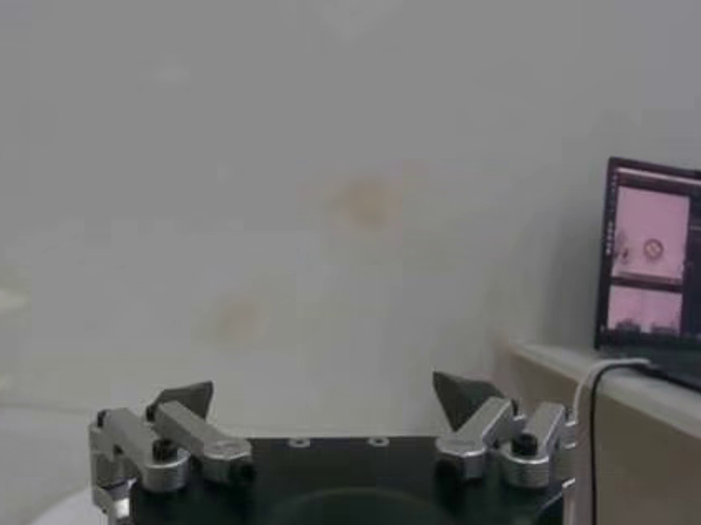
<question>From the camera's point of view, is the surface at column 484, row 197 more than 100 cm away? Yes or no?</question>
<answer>No.</answer>
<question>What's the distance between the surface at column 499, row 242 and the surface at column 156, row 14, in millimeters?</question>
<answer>579 mm</answer>
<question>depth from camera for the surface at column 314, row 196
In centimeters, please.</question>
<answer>Approximately 76.5 cm.</answer>
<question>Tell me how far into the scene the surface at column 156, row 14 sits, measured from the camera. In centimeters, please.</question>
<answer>That's 70.4 cm.</answer>
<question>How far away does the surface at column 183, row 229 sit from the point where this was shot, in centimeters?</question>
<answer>Roughly 72.4 cm.</answer>
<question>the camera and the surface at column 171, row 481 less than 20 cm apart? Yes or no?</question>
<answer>Yes.</answer>
